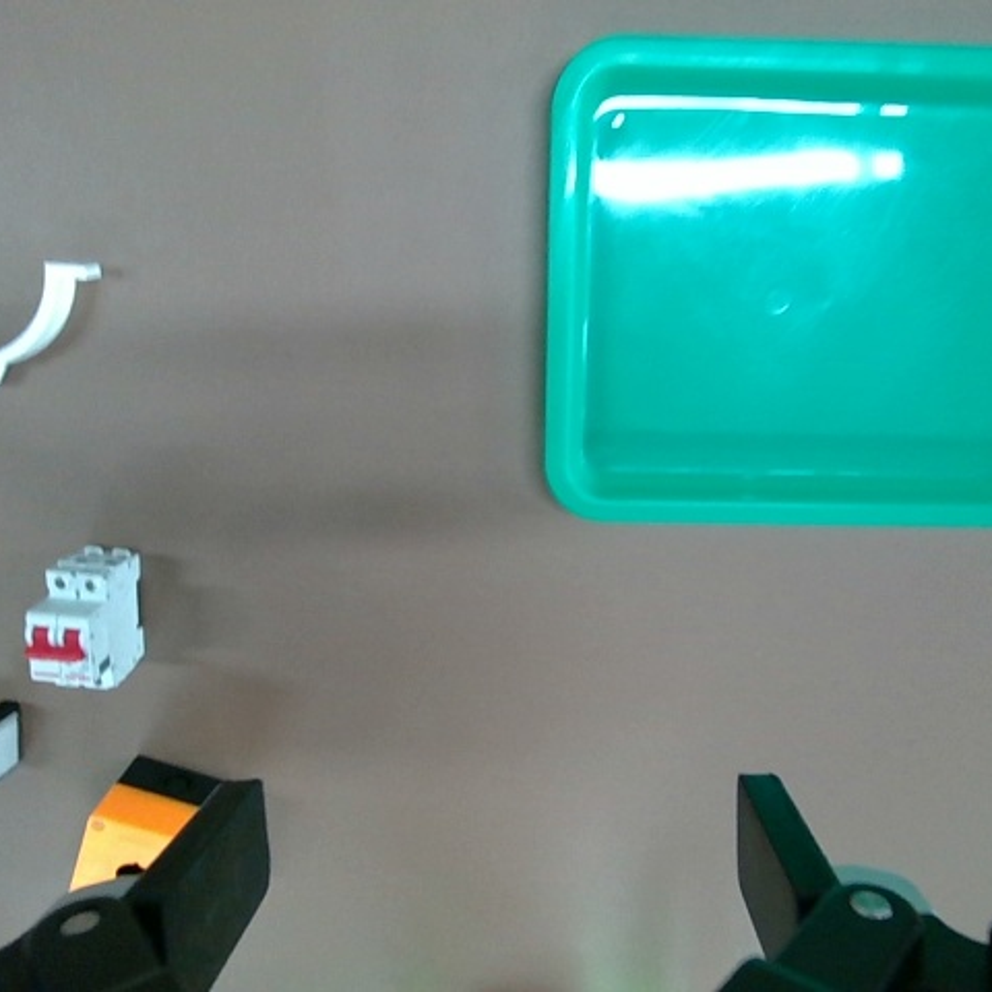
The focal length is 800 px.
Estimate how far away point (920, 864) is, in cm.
59.8
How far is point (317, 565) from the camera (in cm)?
51.8
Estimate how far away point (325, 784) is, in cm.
56.9
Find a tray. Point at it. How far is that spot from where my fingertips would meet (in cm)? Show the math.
Where the fingertips would meet: pixel (501, 790), depth: about 16.4 cm
Tray: pixel (571, 311), depth: about 45.0 cm
Forward = object depth - fingertip depth = 45.0 - 16.4 = 28.6 cm
Right of the fingertips: about 2.0 cm
Down from the fingertips: about -16.6 cm
Total distance = sqrt(forward^2 + right^2 + down^2) = sqrt(28.6^2 + 2.0^2 + (-16.6)^2) = 33.1 cm
